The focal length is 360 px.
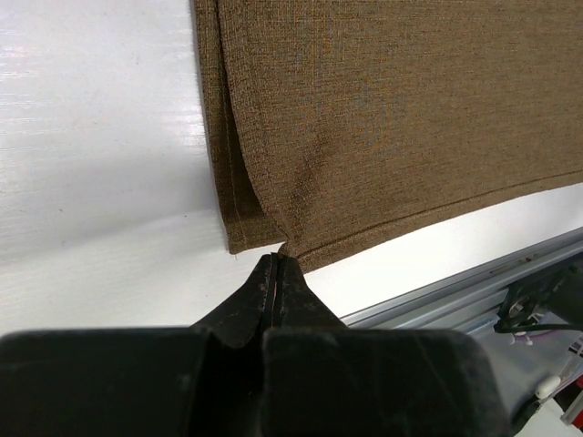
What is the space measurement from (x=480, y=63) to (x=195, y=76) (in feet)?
0.565

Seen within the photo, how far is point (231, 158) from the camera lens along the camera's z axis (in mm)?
165

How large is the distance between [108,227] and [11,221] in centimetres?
3.4

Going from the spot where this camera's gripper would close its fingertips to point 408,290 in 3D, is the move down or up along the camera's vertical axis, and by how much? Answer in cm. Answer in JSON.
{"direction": "down", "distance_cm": 4.1}

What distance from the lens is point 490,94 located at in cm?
22.9

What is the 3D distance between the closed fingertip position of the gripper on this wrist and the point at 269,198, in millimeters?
44

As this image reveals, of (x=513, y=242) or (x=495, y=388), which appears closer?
(x=495, y=388)

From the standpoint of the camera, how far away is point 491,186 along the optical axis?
276 mm

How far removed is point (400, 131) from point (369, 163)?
26mm

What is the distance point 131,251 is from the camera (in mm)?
165

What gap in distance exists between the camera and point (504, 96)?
0.236m

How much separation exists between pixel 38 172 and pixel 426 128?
0.650ft

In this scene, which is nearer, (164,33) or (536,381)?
(164,33)

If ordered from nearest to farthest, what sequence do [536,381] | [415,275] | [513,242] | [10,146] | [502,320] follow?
1. [10,146]
2. [415,275]
3. [513,242]
4. [502,320]
5. [536,381]

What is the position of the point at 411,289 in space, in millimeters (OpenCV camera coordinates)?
(100, 56, 302)

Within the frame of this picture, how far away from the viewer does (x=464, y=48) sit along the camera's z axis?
7.94 inches

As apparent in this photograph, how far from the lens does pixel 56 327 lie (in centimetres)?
16.4

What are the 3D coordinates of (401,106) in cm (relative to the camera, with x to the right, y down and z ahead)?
(6.0, -6.5, 19.8)

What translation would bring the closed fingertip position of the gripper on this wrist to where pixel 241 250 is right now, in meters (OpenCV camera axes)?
(-0.022, -0.002, 0.044)

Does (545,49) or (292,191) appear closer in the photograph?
(292,191)

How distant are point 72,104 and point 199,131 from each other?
0.047m

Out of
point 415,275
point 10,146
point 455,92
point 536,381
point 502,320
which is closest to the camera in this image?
point 10,146

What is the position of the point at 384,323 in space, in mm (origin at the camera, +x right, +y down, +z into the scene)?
(78, 86, 305)

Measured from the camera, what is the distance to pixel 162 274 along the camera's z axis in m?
0.178

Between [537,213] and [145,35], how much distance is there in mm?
376

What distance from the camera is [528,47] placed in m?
0.227

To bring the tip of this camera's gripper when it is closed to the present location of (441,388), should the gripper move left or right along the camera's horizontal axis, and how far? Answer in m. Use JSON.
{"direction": "right", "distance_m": 0.019}
